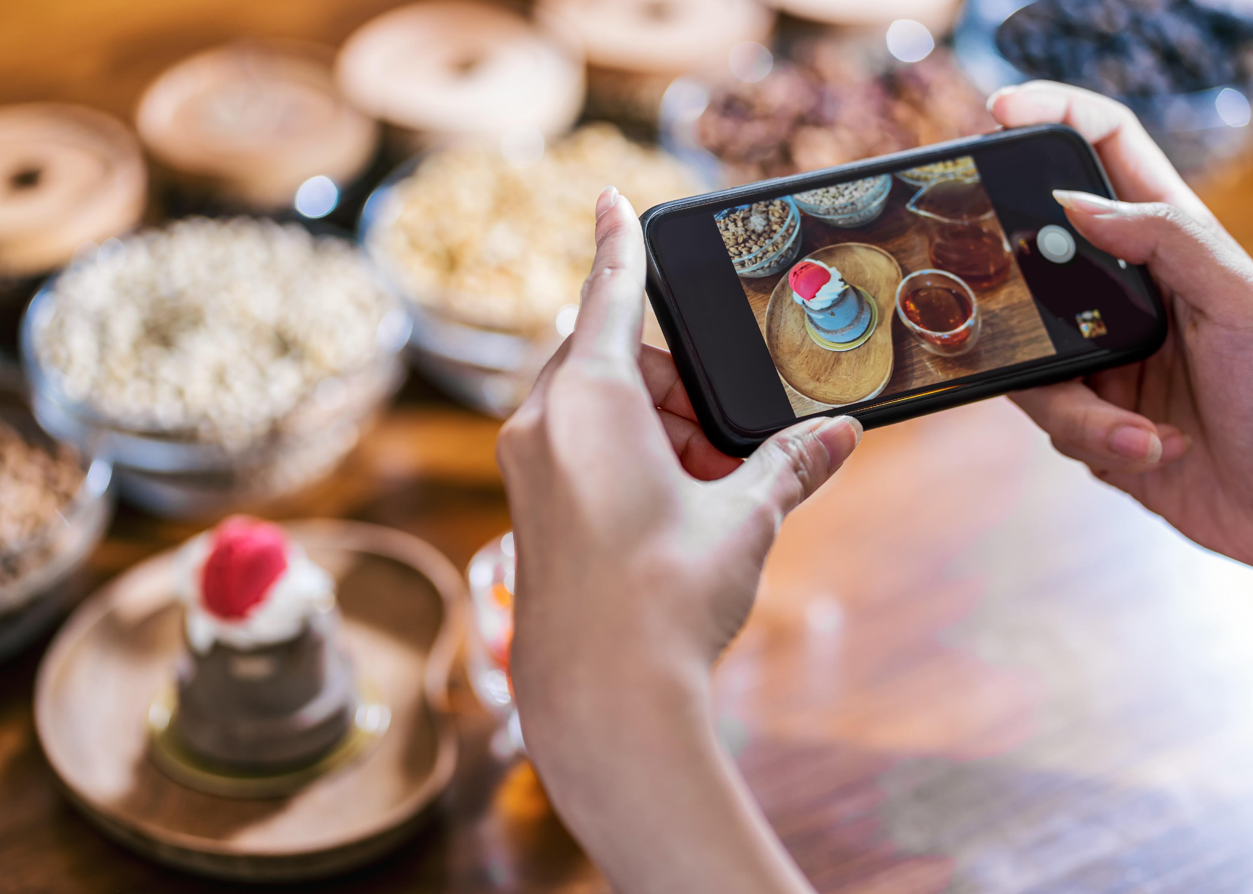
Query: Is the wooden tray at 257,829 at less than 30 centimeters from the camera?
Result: No
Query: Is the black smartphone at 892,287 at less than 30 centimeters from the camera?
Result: No
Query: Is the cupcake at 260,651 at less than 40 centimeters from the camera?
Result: No
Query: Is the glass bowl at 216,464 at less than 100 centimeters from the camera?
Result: Yes
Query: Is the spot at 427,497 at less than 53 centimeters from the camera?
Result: No
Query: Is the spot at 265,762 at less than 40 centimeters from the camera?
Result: No
